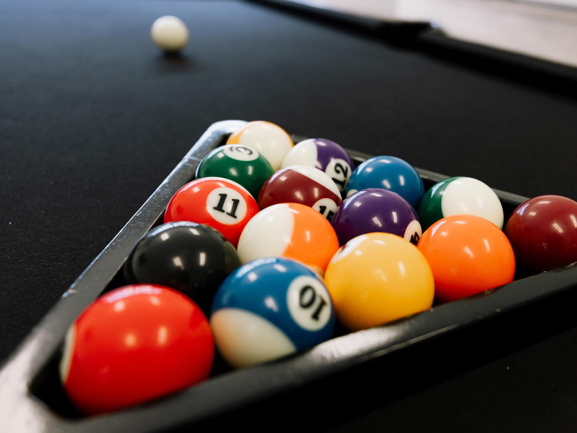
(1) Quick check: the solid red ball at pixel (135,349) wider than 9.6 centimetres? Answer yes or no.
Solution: No
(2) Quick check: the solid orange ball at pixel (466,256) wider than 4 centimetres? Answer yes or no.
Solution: Yes
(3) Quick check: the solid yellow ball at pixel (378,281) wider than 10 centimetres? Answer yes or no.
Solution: No
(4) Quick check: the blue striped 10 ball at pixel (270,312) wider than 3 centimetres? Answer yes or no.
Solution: Yes
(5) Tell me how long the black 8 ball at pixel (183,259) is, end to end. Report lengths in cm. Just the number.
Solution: 5.3
